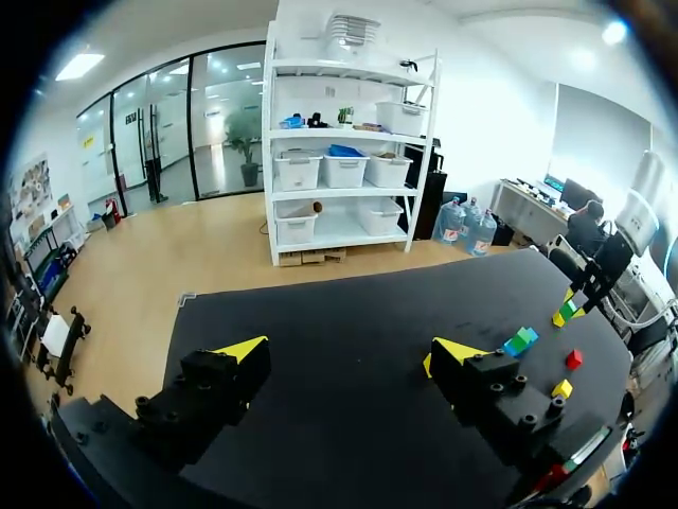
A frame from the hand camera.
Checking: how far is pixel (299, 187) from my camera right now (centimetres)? The camera is 137.1 centimetres from pixel (299, 187).
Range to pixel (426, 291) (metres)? 0.456 metres, roughly.
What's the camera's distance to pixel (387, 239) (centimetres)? Depth: 181.0 centimetres.
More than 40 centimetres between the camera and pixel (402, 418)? no
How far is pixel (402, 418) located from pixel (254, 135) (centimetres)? It comes to 310.1 centimetres.
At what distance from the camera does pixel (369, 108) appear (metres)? I'd estimate 1.557 metres.
